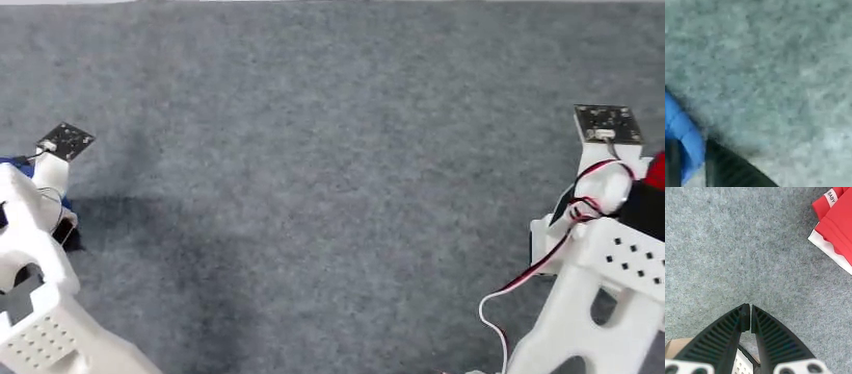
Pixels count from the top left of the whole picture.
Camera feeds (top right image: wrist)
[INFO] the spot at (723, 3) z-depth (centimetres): 13
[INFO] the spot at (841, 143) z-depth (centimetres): 15
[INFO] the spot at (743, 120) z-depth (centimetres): 14
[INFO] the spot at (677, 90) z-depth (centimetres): 14
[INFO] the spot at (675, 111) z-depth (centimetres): 14
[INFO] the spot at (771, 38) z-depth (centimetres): 13
